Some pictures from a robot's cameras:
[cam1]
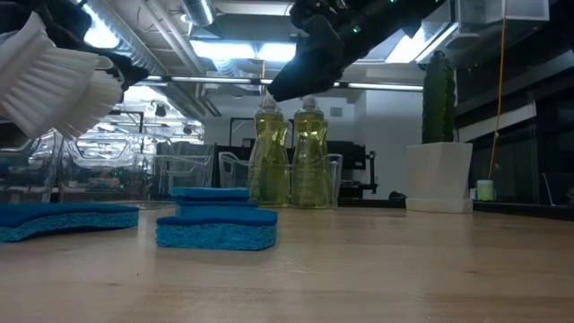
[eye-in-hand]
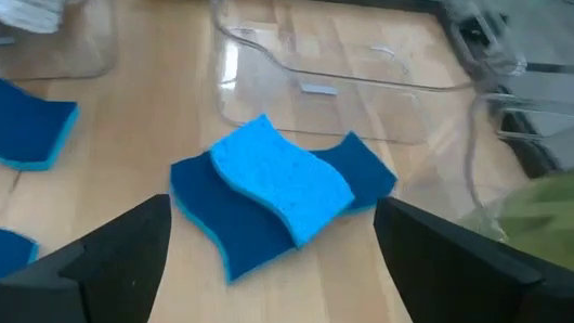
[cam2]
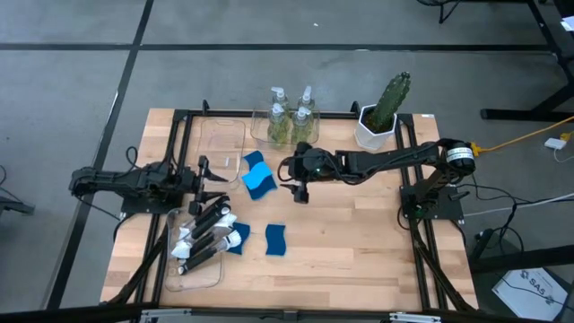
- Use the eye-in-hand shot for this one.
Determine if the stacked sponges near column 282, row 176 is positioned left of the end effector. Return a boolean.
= false
